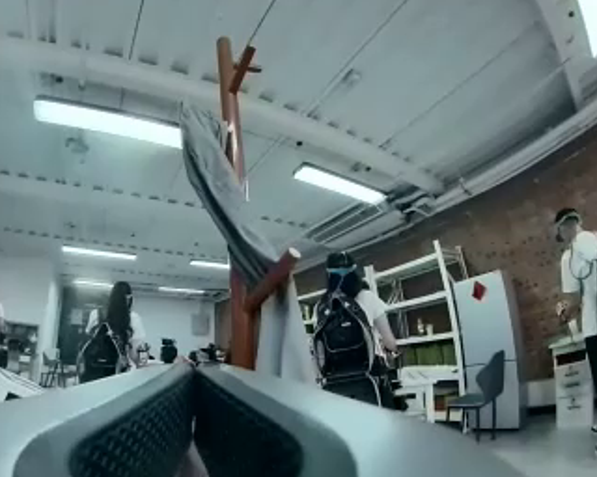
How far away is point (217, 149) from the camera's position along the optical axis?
0.351 meters

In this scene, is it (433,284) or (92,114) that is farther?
(433,284)

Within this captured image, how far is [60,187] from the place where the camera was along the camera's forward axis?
2.476 m

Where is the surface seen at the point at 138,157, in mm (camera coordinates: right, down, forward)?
(-1551, -819, 2413)

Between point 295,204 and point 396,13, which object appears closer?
point 396,13

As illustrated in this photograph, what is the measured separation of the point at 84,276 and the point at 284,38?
494.1 cm

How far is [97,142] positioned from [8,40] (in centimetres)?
124.3

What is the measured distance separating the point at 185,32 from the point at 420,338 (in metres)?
3.720

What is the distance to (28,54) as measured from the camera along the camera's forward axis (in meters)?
0.998

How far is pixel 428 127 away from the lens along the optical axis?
2.801 meters

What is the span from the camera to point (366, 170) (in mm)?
3368

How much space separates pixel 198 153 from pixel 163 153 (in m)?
2.519

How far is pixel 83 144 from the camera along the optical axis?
64.34 inches

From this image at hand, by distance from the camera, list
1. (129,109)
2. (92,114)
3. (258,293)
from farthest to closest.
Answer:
(129,109), (92,114), (258,293)

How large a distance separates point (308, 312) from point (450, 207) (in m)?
2.723

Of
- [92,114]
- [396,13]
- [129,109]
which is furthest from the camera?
[129,109]

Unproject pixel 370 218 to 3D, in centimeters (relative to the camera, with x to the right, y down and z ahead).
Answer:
(98.9, -26.0, 403.6)

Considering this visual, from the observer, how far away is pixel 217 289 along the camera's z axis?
5.261m

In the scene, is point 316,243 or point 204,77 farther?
point 316,243

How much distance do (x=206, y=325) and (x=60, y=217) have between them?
11.090ft

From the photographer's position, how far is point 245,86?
1954 millimetres

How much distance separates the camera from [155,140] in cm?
177.1

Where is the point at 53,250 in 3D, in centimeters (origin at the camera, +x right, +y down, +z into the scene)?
(-406.6, 29.4, 356.2)
